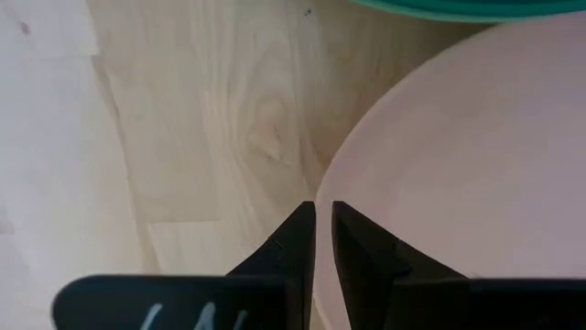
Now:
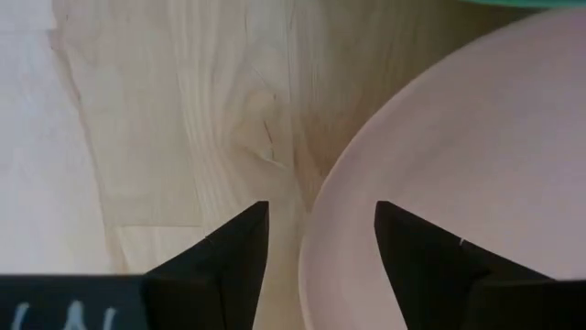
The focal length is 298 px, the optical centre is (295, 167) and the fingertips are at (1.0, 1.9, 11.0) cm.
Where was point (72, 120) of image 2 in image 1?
[111, 132]
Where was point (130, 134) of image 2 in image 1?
[160, 141]
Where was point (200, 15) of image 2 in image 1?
[218, 34]
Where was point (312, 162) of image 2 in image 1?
[316, 160]
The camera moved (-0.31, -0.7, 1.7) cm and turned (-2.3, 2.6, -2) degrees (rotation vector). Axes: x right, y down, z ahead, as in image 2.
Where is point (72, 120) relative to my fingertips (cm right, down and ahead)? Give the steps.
Same point in image 1: (111, 132)
Lens distortion: small
Without the rotation = (111, 132) rotated by (2.3, -2.6, 2) degrees = (92, 112)
Disparity in x = 92 - 72 = 20 px
Pixels from centre = 92 - 295 = -203 px
Depth = (focal length * move right - pixels from centre * move ahead) / disparity = (298 * (-0.31) - (-203) * 1.7) / 20 = (-92.38 - (-345.1)) / 20 = 252.72 / 20 = 12.6 cm
Right of the camera = (x - centre x) * depth / focal length = (72 - 295) * 12.6 / 298 = -9.4 cm
Down from the camera = (y - centre y) * depth / focal length = (120 - 167) * 12.6 / 298 = -2.0 cm
Offset = (right, down, depth) - fingertips = (-9.4, -2.0, 12.6) - (1.0, 1.9, 11.0) = (-10.4, -3.9, 1.6) cm
Between the fingers? no
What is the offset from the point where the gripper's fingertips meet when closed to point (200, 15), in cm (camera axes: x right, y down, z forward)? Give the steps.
Same point in image 1: (218, 34)
Lens distortion: small
Without the rotation = (218, 34) rotated by (2.3, -2.6, 2) degrees = (207, 15)
Disparity in x = 207 - 200 = 7 px, too small to triangulate
Depth ~ 11.2 cm
Right of the camera = (x - centre x) * depth / focal length = (200 - 295) * 11.2 / 298 = -3.6 cm
Down from the camera = (y - centre y) * depth / focal length = (15 - 167) * 11.2 / 298 = -5.7 cm
Offset = (right, down, depth) - fingertips = (-3.6, -5.7, 11.2) - (1.0, 1.9, 11.0) = (-4.6, -7.6, 0.2) cm
Between the fingers? no
